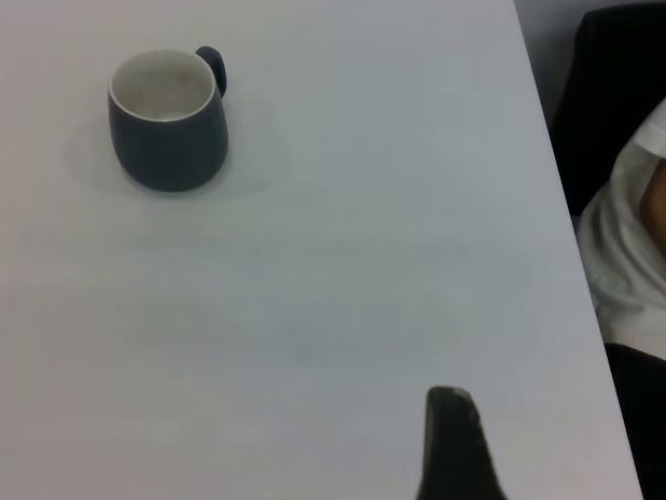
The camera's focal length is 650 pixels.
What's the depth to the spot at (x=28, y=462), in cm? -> 44.4
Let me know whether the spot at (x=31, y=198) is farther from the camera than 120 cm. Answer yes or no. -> No.
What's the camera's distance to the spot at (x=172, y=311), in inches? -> 20.1
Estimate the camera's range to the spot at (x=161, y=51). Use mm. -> 545
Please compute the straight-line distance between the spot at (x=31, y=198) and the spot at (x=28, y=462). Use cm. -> 22.0
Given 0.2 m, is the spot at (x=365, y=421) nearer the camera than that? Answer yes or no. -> No.
